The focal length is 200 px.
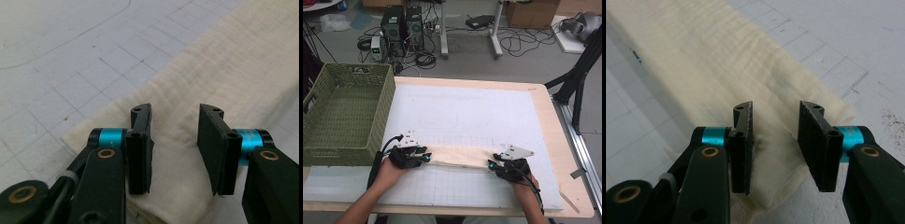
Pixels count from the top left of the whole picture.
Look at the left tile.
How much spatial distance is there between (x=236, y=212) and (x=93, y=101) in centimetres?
10.0

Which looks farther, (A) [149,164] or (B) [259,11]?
(B) [259,11]

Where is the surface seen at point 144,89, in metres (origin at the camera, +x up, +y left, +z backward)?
(0.013, 0.003, -0.116)

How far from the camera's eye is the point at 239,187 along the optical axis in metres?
0.091

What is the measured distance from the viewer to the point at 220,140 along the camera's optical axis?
0.242ft

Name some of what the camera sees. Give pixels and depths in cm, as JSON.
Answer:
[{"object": "folded cream cloth", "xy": [236, 74], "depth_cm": 13.9}]

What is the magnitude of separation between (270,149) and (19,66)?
0.160m

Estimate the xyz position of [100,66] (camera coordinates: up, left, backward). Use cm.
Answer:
(3.3, 3.5, -14.8)

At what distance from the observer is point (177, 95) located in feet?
0.386

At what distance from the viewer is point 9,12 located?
178mm

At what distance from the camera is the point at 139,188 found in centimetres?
7.8

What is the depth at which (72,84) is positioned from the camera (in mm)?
138

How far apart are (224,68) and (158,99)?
0.061 meters

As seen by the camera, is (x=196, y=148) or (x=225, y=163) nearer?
(x=225, y=163)

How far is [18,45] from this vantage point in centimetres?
15.6

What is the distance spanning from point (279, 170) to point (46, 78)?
0.463 ft

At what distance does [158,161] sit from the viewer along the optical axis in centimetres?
9.4

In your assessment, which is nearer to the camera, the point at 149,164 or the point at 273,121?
the point at 149,164
